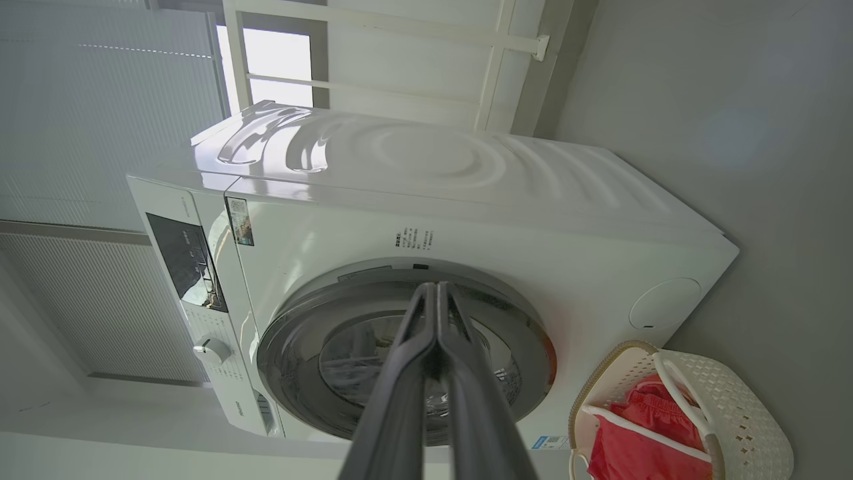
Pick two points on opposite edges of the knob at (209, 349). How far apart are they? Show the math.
Actual size ≈ 5.5 cm
Endpoints: (198, 340), (224, 361)
Size in the image = sqrt((224 - 198)^2 + (361 - 340)^2) = 33 px
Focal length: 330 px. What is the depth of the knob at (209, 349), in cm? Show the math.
Distance from the camera = focal length * actual size / size in the image = 330 * 5.5 / 33 = 55.0 cm
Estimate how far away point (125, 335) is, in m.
1.899
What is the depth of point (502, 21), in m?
1.042
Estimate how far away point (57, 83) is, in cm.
123.8
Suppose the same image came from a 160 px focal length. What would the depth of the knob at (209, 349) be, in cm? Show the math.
Distance from the camera = focal length * actual size / size in the image = 160 * 5.5 / 33 = 26.7 cm
